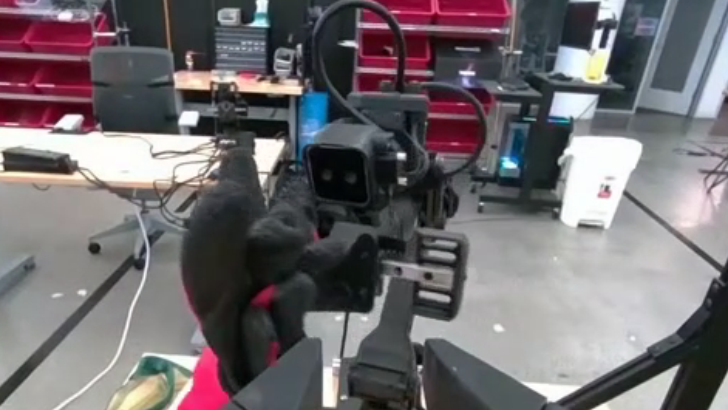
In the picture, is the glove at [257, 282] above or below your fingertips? above
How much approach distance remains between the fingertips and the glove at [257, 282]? around 13.2 cm
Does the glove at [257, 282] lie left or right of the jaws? left
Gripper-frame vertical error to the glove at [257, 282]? down: 3.0 cm
